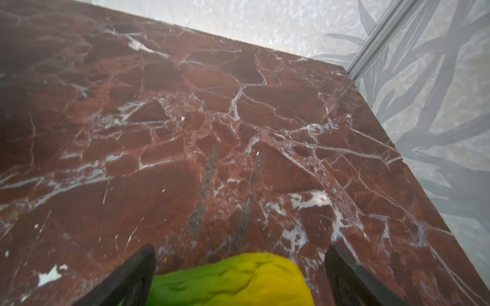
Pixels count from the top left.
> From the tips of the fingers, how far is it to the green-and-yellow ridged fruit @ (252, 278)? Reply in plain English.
Straight-line range from the fingertips to the green-and-yellow ridged fruit @ (252, 278): 23 mm.
